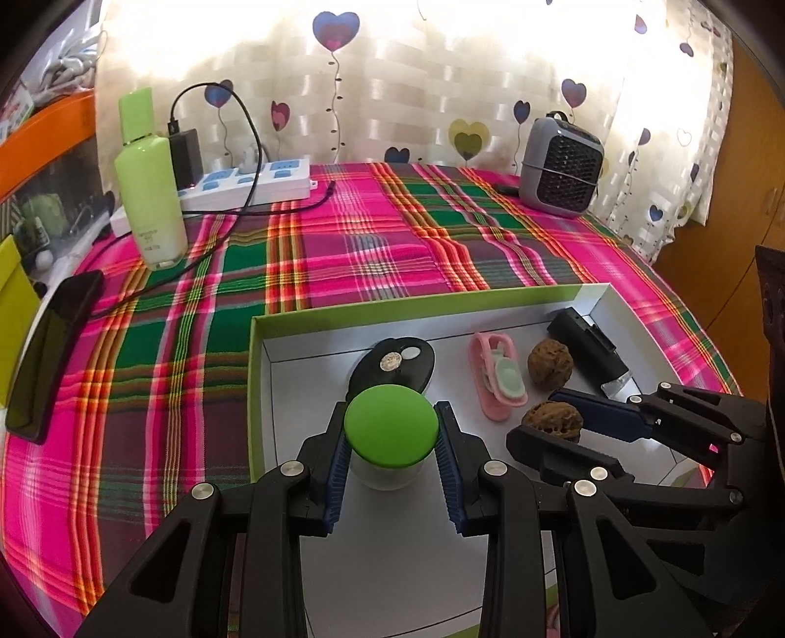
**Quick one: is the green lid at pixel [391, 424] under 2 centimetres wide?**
no

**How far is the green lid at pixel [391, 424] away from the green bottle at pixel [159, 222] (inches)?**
8.8 inches

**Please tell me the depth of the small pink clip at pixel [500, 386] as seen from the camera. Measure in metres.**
0.132 metres

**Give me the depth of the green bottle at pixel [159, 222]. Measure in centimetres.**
17.0 centimetres

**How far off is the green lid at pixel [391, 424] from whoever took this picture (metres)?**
0.100 metres

